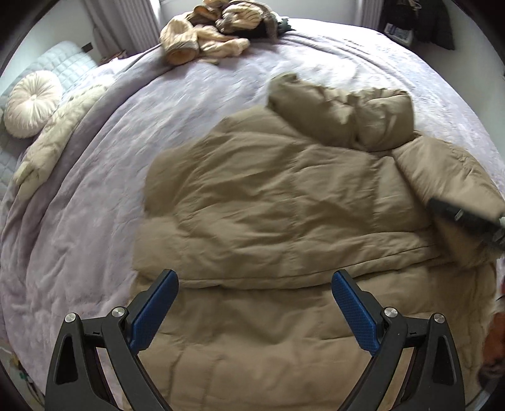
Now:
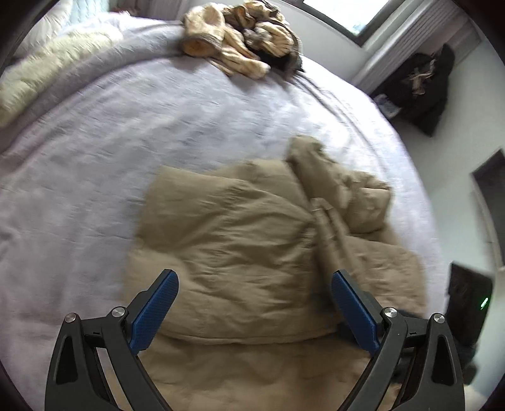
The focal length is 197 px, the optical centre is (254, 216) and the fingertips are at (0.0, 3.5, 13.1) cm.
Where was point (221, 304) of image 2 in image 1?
[196, 243]
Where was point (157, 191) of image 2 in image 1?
[151, 172]
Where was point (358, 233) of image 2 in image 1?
[382, 150]
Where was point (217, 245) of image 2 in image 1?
[193, 193]
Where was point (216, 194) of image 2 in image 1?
[188, 153]
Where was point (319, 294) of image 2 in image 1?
[321, 220]
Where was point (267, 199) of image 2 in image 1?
[233, 139]
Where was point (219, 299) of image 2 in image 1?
[195, 239]
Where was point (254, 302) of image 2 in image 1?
[227, 237]
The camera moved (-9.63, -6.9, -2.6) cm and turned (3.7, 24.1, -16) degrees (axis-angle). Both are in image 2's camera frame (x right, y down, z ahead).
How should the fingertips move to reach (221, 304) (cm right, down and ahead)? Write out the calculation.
Same point in image 1: (196, 243)
Lens distortion: small
Without the rotation = (196, 243) rotated by (-3.7, -24.1, 16) degrees = (76, 229)
Shift in x = 76 - 221 = -145 px
Pixels from centre = 76 - 254 = -178 px
Depth = (focal length · move right - pixels from centre · move ahead) / shift = (197 · (-9.63) - (-178) · (-2.6)) / (-145) = (-1897.11 - 462.8) / (-145) = -2359.91 / (-145) = 16.3 cm
Right of the camera ≈ -3.0 cm
Down from the camera ≈ 8.0 cm
Offset = (right, down, depth) - fingertips = (-3.0, 8.0, 16.3) - (0.0, 3.5, 13.1) = (-3.0, 4.5, 3.2) cm
Would closing now pinch that exact spot? no
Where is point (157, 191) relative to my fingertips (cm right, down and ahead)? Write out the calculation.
Same point in image 1: (151, 172)
Lens distortion: too large to triangulate
Depth ≈ 19.1 cm
Right of the camera ≈ -10.3 cm
Down from the camera ≈ -2.6 cm
Offset = (right, down, depth) - fingertips = (-10.3, -2.6, 19.1) - (0.0, 3.5, 13.1) = (-10.3, -6.1, 6.0) cm
Would closing now pinch that exact spot? no
